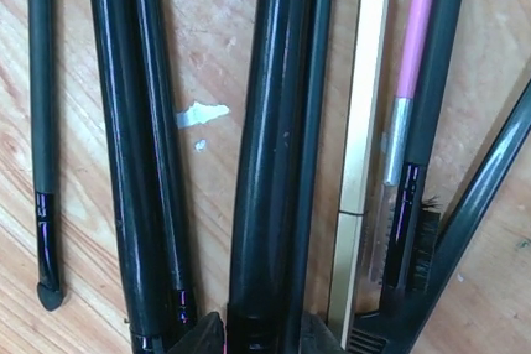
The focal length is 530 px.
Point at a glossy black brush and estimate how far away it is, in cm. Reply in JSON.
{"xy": [138, 223], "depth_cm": 13.9}
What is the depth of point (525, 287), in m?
0.138
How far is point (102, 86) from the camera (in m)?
0.126
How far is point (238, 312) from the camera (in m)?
0.142
